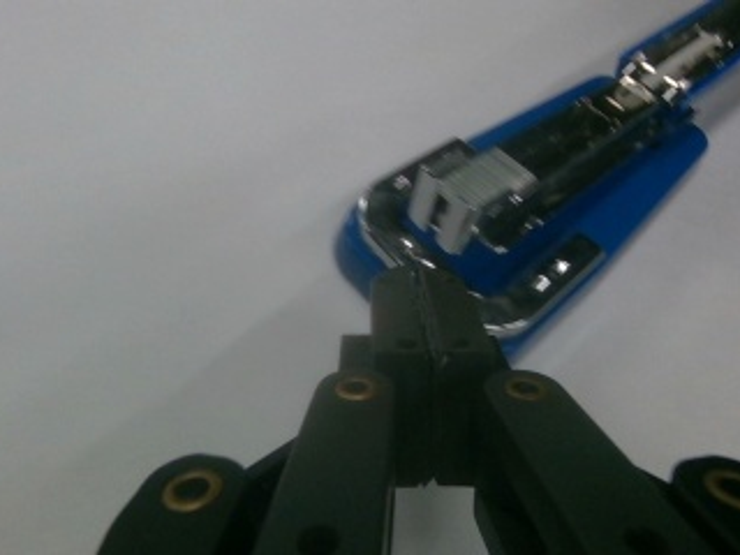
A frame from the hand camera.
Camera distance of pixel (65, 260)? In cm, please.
~11.8 cm
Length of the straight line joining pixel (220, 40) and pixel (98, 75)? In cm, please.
~4.4 cm
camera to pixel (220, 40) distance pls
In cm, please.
~17.6 cm
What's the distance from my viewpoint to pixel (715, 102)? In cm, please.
~20.3 cm
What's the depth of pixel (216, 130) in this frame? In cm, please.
~15.0 cm
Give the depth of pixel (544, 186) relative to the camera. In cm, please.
~11.7 cm
